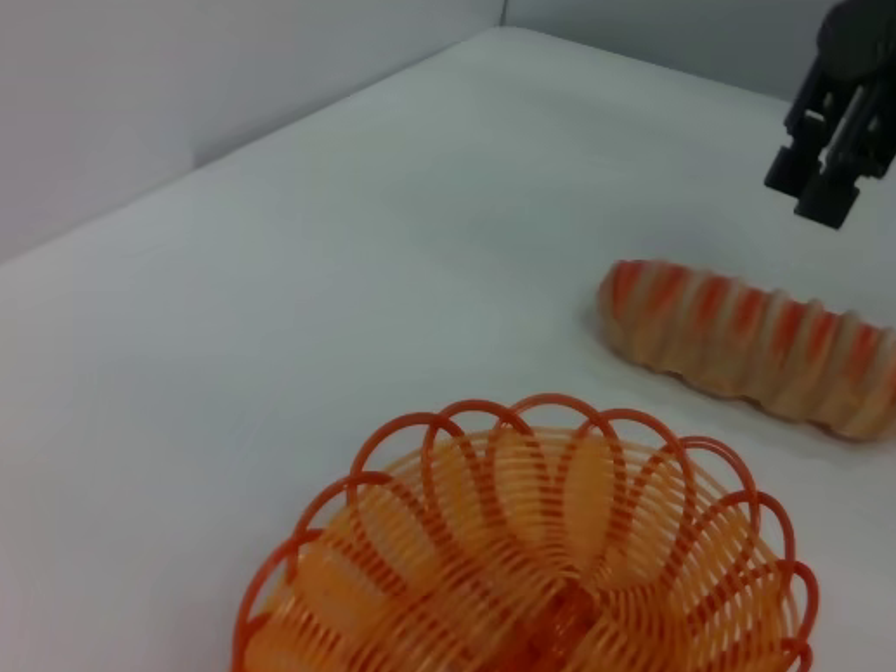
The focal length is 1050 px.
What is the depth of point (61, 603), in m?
0.316
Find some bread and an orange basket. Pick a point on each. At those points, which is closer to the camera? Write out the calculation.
Bread: at (831, 371), depth ~ 41.6 cm
Orange basket: at (522, 593), depth ~ 32.4 cm
Comparison: 32.4 < 41.6
Closer to the camera: orange basket
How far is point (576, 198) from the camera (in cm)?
59.3
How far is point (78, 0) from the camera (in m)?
0.445
